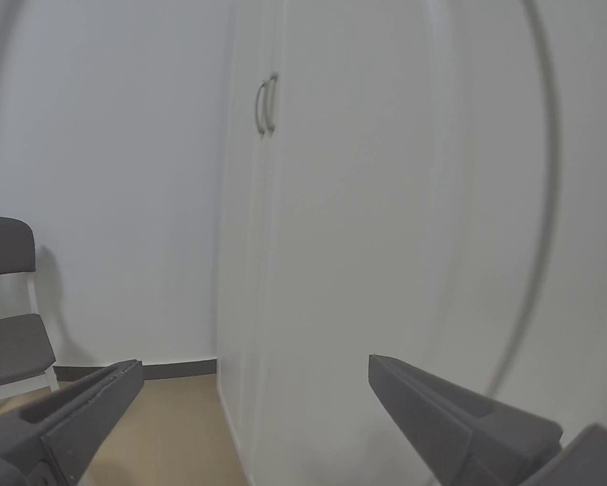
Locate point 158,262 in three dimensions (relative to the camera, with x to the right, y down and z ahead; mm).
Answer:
(-586, 84, 887)

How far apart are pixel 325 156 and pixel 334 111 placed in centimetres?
5.3

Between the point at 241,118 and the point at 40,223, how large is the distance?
0.886m

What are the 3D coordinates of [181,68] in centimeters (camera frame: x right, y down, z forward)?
(-46.3, -71.5, 77.9)

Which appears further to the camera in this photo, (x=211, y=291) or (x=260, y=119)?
(x=211, y=291)

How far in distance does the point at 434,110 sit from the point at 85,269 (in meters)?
1.131

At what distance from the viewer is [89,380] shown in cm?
5.3

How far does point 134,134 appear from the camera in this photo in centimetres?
74.5

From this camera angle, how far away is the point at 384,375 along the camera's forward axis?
0.087 metres

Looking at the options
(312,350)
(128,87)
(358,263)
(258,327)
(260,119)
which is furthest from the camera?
(128,87)

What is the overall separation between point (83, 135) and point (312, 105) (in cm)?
92.5

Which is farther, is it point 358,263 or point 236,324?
point 236,324

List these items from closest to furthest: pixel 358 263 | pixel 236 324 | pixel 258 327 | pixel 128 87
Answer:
pixel 358 263
pixel 258 327
pixel 236 324
pixel 128 87

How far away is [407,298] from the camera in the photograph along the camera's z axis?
187mm

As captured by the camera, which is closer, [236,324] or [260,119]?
[260,119]

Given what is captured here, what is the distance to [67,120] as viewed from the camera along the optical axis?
590 millimetres

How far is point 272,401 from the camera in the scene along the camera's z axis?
0.405 metres

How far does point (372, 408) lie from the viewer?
20.8 cm

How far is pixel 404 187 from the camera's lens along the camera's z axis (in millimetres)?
189

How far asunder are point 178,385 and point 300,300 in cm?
103.8

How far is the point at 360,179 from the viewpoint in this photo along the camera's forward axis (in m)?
0.232

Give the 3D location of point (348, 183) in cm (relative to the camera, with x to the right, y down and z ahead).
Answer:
(4.7, -5.9, 24.8)

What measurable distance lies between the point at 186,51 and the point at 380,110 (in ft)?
3.375
